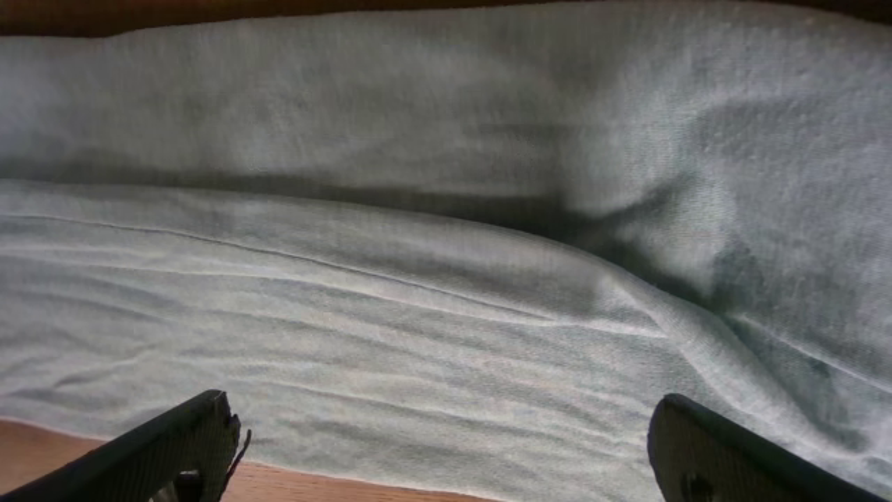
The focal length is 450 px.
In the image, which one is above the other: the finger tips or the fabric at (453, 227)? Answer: The fabric at (453, 227).
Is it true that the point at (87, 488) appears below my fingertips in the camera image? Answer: Yes.
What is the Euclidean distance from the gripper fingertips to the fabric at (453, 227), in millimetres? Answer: Approximately 60 millimetres.
